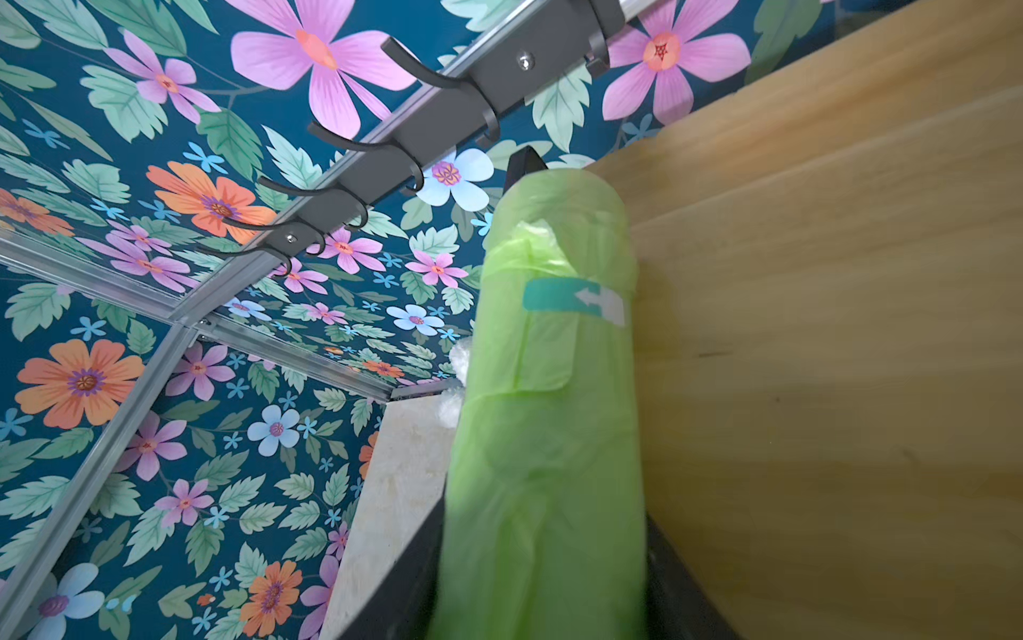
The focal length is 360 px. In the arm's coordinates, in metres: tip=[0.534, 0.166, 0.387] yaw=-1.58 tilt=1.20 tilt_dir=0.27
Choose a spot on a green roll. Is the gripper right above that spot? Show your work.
Green roll: pixel (517, 588)
Going straight down, the gripper lands at: (547, 518)
Error right in the image ≈ 0.009 m (measured in the arm's xy plane; from this camera angle, the point appears left of the landing spot)
Error up in the image ≈ -0.014 m
Image right, in the arm's axes = (cos(yaw), sin(yaw)) = (cos(-1.58), sin(-1.58)) = (-0.009, -1.000)
Image up, in the arm's axes = (-sin(yaw), cos(yaw)) = (1.000, -0.009)
Move = error right * image right + error up * image up = 0.009 * (-0.009, -1.000) + (-0.014) * (1.000, -0.009) = (-0.014, -0.009) m
New position = tip + move = (0.534, 0.166) + (-0.014, -0.009) = (0.520, 0.157) m
Distance to move = sqrt((-0.014)^2 + (-0.009)^2) = 0.017 m
Lined up (within 0.02 m)? 0.017 < 0.02, so yes
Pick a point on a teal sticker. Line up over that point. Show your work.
Teal sticker: pixel (552, 294)
Going straight down, the gripper lands at: (547, 518)
Error right in the image ≈ 0.023 m
Error up in the image ≈ 0.041 m
Image right, in the arm's axes = (cos(yaw), sin(yaw)) = (cos(-1.58), sin(-1.58)) = (-0.009, -1.000)
Image up, in the arm's axes = (-sin(yaw), cos(yaw)) = (1.000, -0.009)
Move = error right * image right + error up * image up = 0.023 * (-0.009, -1.000) + 0.041 * (1.000, -0.009) = (0.041, -0.023) m
New position = tip + move = (0.534, 0.166) + (0.041, -0.023) = (0.575, 0.143) m
Distance to move = sqrt(0.041^2 + (-0.023)^2) = 0.047 m
Lined up before the move (within 0.02 m)? 0.047 >= 0.02, so no
